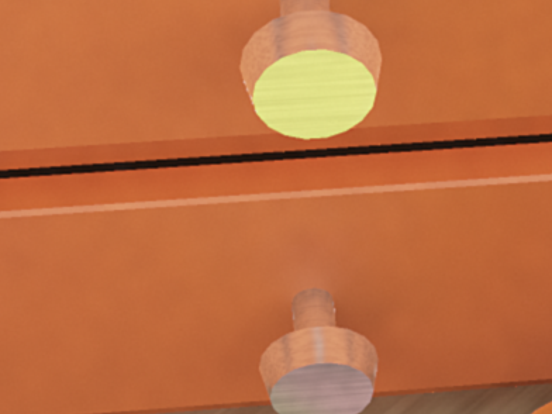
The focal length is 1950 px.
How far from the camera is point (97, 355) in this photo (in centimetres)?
47.8

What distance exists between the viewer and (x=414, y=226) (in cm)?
45.1

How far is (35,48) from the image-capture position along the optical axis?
0.403 m

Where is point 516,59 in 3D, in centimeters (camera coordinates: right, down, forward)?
(5.1, -3.1, 41.4)

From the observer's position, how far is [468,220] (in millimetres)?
451

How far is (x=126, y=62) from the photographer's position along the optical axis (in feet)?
1.336

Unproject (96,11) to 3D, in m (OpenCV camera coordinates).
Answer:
(-0.036, -0.039, 0.397)

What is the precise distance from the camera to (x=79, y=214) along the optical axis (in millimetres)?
441

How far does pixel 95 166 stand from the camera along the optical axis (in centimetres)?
55.2

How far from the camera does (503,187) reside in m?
0.443

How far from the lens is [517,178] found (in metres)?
0.442
